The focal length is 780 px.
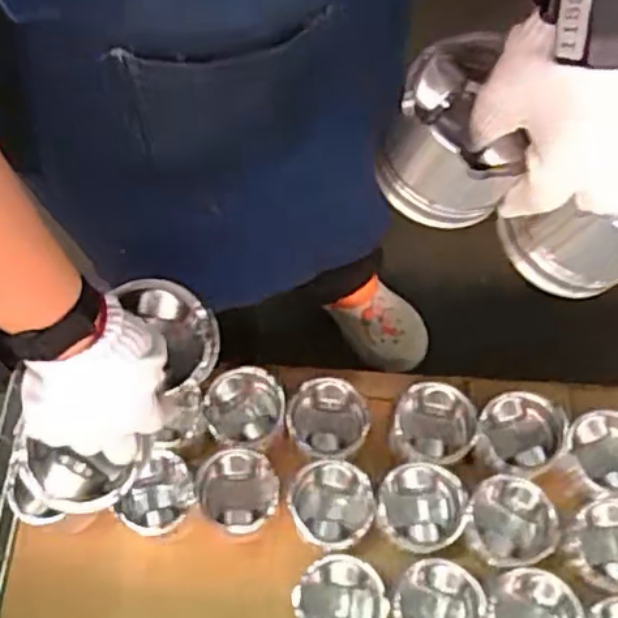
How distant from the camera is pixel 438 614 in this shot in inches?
33.71

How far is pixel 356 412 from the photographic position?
3.044 ft

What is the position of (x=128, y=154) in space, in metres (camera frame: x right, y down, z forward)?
(-0.126, -0.108, 0.537)

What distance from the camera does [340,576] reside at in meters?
0.84

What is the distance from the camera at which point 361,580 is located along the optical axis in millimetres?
837

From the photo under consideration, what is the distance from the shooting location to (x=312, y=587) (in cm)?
86.1

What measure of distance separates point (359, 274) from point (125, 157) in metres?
0.65

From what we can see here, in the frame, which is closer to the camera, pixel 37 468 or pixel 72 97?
pixel 72 97

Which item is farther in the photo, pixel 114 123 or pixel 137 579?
pixel 137 579

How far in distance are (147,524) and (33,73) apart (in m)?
0.55

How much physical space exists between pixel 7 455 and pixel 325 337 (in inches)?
18.85

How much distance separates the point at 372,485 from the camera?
0.87 metres

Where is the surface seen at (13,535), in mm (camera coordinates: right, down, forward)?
(-341, 261, 903)

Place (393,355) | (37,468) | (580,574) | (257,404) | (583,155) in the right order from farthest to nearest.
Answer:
1. (393,355)
2. (257,404)
3. (580,574)
4. (37,468)
5. (583,155)

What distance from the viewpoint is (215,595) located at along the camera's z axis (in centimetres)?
93.1

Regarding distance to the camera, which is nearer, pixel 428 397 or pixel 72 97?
pixel 72 97

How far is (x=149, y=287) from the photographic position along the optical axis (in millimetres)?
577

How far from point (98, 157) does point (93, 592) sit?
0.59 meters

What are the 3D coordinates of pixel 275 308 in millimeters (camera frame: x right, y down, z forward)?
(-49, -1, 1149)

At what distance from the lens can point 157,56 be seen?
0.45 meters

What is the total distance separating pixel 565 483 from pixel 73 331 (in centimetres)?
63.7

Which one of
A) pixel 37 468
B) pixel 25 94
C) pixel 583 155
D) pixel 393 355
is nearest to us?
pixel 583 155

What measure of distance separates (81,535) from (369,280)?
0.52 metres
